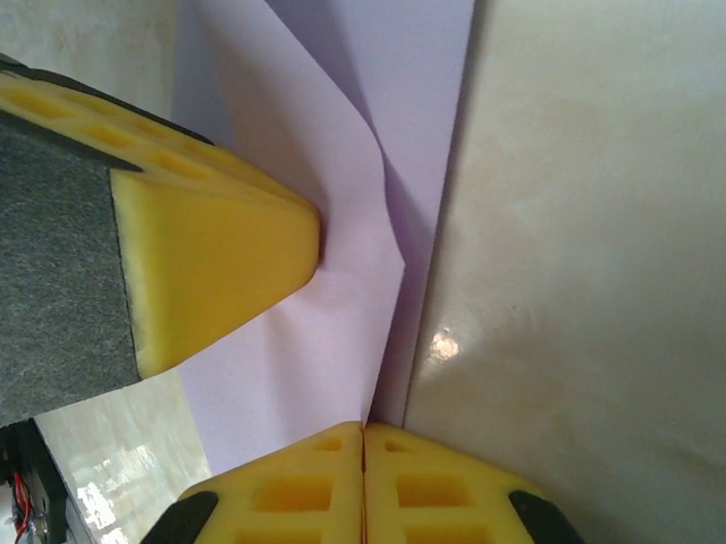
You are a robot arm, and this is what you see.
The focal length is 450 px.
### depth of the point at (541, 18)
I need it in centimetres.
6.1

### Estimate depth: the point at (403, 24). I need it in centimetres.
7.6

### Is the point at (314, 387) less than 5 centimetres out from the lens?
no

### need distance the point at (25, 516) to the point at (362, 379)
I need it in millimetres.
383

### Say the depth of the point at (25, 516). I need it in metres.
0.332

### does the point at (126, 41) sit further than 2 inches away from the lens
yes

